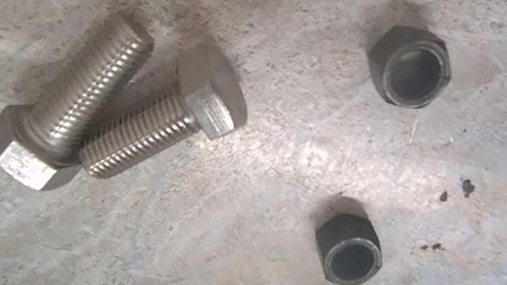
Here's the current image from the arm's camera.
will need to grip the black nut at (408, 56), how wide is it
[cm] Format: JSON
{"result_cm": 2.3}
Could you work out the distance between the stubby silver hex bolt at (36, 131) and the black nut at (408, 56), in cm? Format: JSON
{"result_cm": 10.7}
